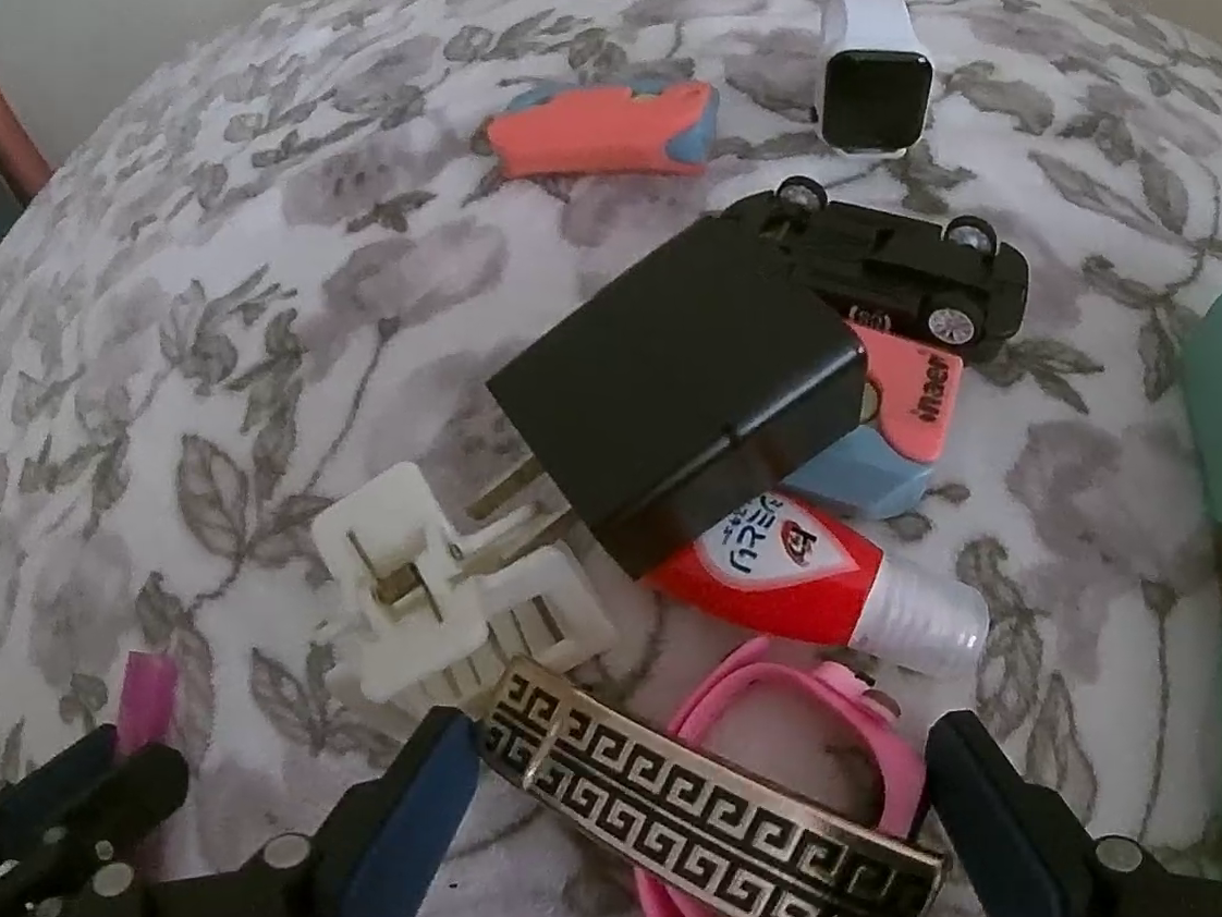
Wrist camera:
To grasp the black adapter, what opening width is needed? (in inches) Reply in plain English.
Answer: About 1.9in, judging by the image.
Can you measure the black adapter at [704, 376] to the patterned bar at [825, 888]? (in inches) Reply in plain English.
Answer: Close to 3.0in.
